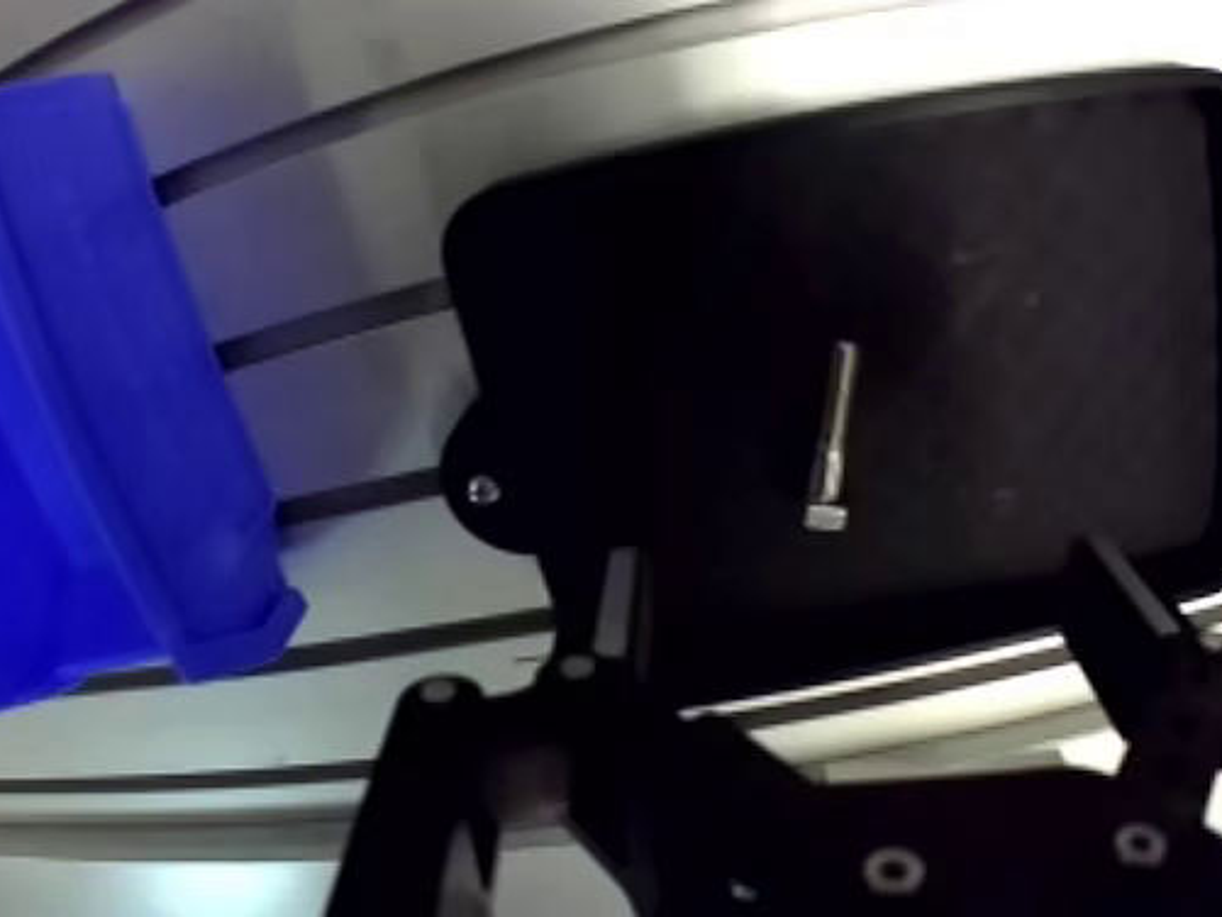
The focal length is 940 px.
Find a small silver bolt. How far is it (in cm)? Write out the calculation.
Position in the image: (835, 440)
Opposite edges: (824, 531), (837, 341)
Span in pixels = √((837 − 824)² + (531 − 341)²) = 190 px
Physical span ≈ 4.7 cm
Depth = focal length × physical span ÷ span in pixels = 940 × 4.7 ÷ 190 = 23.3 cm
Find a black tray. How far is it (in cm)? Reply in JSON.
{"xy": [1062, 267], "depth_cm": 22.0}
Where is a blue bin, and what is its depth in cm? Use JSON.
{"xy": [62, 415], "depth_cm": 16.5}
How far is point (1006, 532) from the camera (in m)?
0.252
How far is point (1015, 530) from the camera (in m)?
0.252
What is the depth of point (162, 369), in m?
0.208
